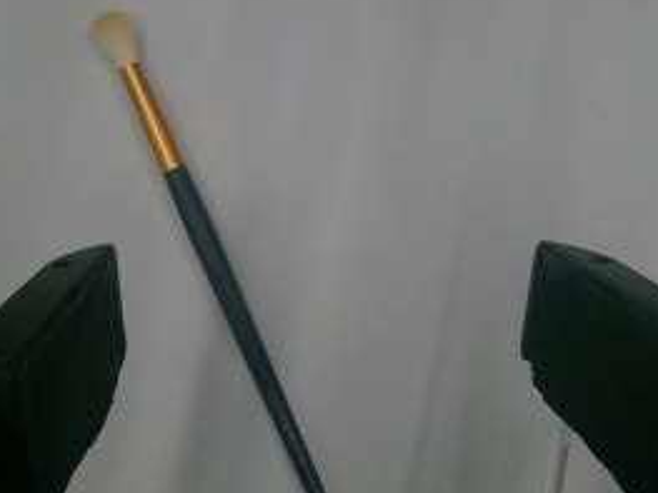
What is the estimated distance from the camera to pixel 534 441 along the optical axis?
0.179 metres

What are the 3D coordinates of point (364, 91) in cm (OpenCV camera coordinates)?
(1.1, -5.1, 17.9)

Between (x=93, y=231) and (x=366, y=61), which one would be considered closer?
(x=93, y=231)

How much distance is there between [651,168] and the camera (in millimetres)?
195

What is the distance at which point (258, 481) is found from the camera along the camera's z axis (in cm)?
16.1

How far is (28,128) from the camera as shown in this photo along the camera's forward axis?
158mm

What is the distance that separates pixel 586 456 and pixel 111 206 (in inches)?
6.45

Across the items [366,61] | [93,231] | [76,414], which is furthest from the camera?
[366,61]

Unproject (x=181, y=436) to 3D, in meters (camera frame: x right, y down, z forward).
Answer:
(-0.044, 0.057, 0.159)

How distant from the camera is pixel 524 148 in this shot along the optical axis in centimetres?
18.7

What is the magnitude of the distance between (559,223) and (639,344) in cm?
11.7

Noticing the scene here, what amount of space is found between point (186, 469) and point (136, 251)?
6.7 centimetres

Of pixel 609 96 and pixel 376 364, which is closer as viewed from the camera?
pixel 376 364

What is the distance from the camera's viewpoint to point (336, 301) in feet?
0.562

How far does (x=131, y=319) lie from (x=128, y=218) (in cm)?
3.0

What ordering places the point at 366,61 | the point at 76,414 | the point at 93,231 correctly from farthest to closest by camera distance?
the point at 366,61
the point at 93,231
the point at 76,414

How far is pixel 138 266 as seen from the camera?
0.161 m

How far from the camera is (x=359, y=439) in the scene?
16.9 cm

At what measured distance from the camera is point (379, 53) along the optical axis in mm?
181

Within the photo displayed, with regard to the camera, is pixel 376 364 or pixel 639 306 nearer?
pixel 639 306

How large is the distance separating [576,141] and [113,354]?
0.166 m

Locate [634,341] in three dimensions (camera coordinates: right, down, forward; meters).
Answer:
(0.041, 0.013, 0.077)

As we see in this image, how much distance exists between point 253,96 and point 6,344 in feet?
0.415
